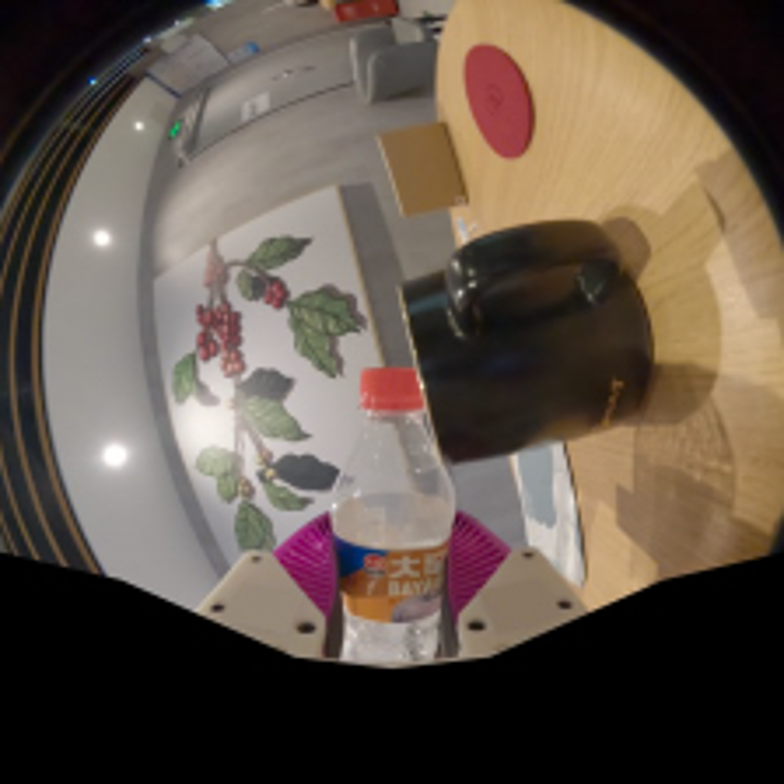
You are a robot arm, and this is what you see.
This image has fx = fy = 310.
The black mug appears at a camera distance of 0.099m.
